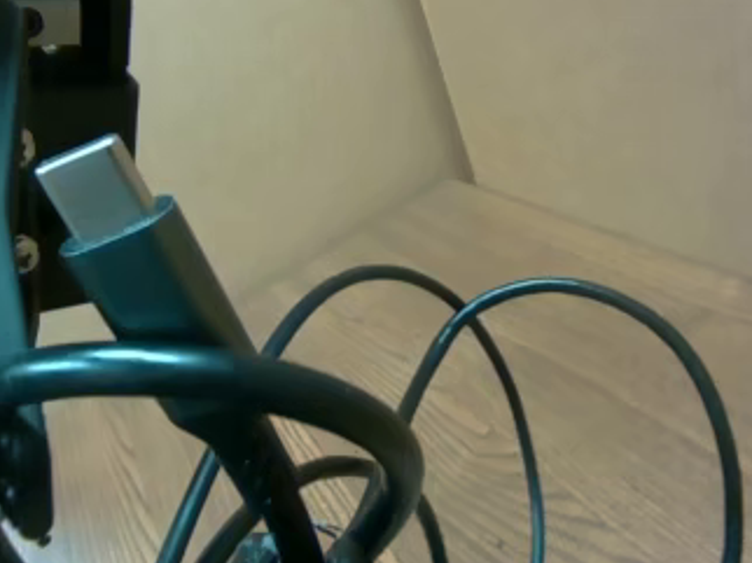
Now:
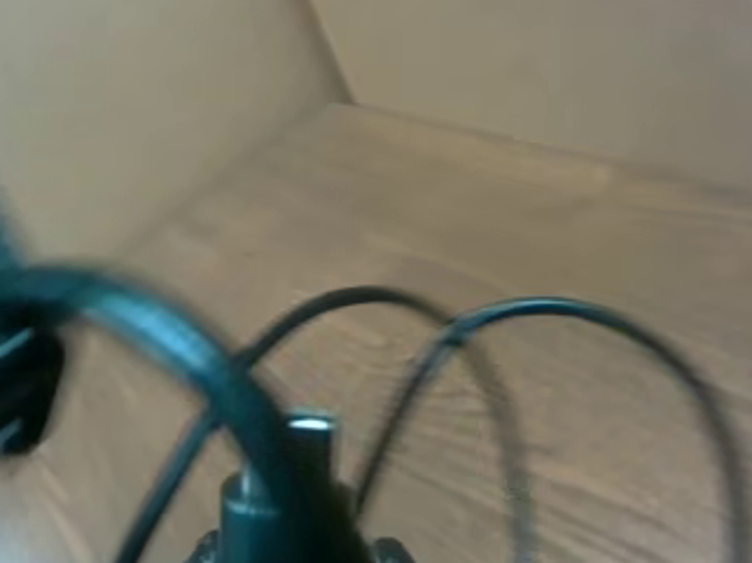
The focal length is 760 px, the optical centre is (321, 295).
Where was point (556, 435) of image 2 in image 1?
[663, 556]
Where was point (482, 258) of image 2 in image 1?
[595, 357]
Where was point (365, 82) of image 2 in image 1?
[488, 164]
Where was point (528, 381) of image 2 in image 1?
[636, 494]
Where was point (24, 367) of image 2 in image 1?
on the gripper
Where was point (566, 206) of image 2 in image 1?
[688, 316]
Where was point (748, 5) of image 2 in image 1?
out of view
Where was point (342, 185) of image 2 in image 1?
[455, 263]
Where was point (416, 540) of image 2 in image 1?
out of view
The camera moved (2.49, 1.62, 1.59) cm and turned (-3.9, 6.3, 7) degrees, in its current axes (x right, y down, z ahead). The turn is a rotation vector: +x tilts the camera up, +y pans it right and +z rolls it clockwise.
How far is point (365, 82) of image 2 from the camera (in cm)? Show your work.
Same point in image 1: (488, 164)
Lens distortion: small
With the camera's turn undone = (488, 164) rotated by (3.9, -6.3, -7) degrees = (384, 98)
Disparity in x = 384 - 365 = 19 px
Pixels from centre = 384 - 321 = 63 px
Depth = (focal length * move right - pixels from centre * move ahead) / disparity = (760 * 2.49 - 63 * 1.59) / 19 = (1892.4 - 100.17) / 19 = 1792.23 / 19 = 94.3 cm
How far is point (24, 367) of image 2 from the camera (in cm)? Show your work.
Same point in image 1: it moves with the camera, so can't triangulate
Depth ~ 7.3 cm
